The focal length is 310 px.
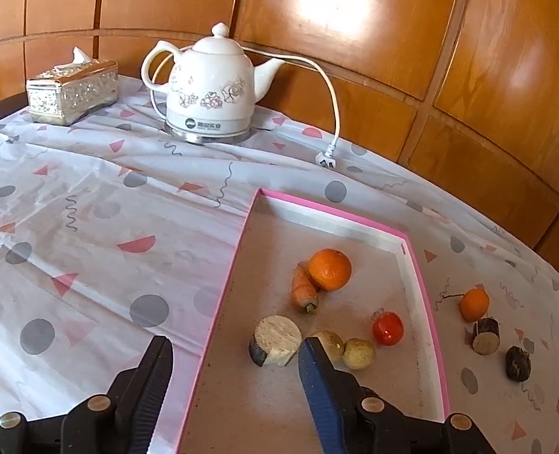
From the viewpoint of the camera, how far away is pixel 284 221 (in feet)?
1.161

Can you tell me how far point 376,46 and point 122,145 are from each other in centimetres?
45.9

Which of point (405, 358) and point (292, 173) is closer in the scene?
point (405, 358)

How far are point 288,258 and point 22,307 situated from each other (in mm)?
250

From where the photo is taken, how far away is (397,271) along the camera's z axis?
342 millimetres

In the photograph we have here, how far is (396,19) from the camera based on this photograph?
42.9cm

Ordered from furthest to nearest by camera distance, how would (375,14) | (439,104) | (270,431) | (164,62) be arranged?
(164,62)
(439,104)
(375,14)
(270,431)

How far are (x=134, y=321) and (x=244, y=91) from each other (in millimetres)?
385

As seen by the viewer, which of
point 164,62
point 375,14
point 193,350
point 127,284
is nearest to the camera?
point 193,350

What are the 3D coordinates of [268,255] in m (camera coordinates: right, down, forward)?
(-0.011, 0.028, 0.303)

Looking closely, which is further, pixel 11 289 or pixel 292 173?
pixel 292 173

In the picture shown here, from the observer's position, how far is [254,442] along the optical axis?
0.532 ft

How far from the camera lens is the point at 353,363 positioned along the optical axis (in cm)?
21.4

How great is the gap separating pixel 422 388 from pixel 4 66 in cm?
143.2

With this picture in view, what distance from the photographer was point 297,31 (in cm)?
49.6

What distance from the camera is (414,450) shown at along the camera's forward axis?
0.198ft

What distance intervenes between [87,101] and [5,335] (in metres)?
0.493

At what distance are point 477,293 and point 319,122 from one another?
41.1cm

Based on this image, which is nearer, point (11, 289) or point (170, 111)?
point (11, 289)

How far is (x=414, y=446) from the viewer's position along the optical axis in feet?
0.201

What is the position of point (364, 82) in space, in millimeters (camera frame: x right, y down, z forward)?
(163, -267, 518)

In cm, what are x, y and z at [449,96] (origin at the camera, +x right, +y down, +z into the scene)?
(31.4, -24.2, 47.0)

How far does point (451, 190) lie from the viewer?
0.559m
